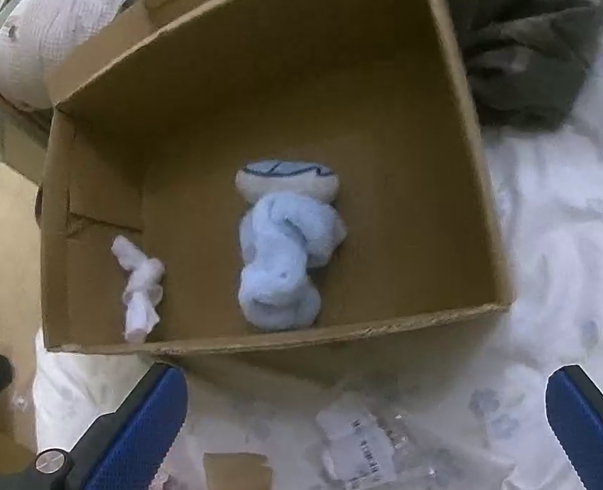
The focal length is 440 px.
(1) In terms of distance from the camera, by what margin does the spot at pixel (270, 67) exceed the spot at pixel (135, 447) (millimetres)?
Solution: 201
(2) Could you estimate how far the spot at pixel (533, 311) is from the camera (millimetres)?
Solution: 209
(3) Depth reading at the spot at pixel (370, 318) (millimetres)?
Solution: 251
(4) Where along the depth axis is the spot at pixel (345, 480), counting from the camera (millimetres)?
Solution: 212
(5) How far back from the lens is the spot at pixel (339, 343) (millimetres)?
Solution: 253
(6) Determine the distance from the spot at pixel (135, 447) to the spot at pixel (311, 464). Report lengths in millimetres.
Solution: 176
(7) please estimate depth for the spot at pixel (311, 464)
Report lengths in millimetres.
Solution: 233
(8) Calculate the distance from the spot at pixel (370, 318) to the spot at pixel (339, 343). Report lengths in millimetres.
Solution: 23
